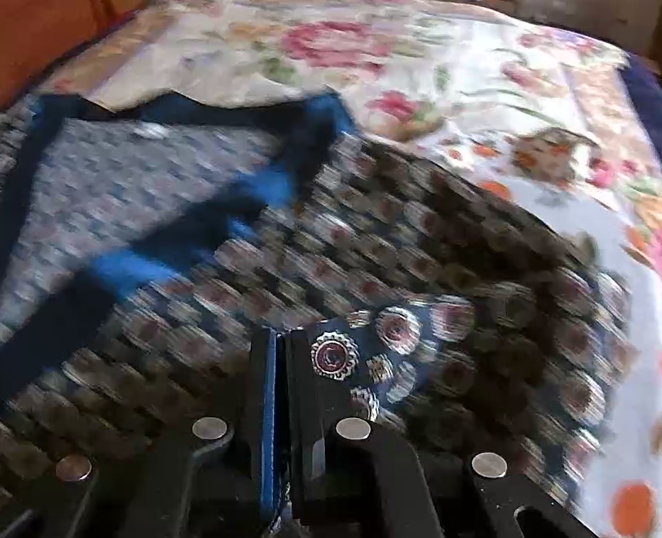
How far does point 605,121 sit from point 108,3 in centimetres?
132.8

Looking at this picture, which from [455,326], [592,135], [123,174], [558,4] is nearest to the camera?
[455,326]

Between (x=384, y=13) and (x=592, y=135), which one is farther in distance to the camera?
(x=384, y=13)

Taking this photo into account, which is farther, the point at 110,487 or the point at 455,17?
the point at 455,17

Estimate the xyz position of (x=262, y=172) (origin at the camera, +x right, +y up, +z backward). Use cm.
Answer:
(-3.6, 5.0, -22.7)

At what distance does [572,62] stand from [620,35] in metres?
1.00

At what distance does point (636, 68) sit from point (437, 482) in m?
1.30

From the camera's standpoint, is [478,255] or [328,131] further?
[328,131]

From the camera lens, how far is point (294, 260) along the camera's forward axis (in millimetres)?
198

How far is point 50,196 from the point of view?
0.701 ft

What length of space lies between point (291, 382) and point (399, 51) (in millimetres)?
955

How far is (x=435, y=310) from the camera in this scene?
0.16m

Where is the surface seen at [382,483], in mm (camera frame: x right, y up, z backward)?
(9, -34, -65)

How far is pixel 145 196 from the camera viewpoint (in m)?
0.22

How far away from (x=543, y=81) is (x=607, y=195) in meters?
0.37

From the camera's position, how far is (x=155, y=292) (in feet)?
0.60

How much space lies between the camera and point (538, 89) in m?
0.81

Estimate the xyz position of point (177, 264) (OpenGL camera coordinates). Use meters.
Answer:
(-0.070, 0.002, -0.193)

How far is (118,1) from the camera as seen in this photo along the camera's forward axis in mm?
1046

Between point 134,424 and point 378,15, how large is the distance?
114.3cm

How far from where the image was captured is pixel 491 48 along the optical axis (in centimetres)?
91.3

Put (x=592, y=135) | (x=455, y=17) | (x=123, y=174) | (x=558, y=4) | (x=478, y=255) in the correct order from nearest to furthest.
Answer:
(x=478, y=255) → (x=123, y=174) → (x=592, y=135) → (x=455, y=17) → (x=558, y=4)

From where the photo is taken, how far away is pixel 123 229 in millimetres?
203
